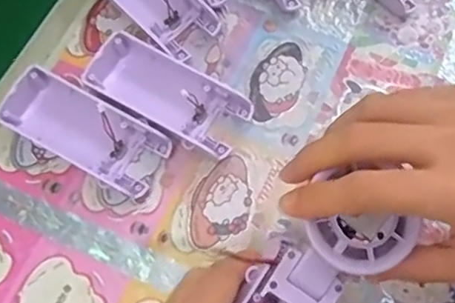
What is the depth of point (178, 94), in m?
0.37
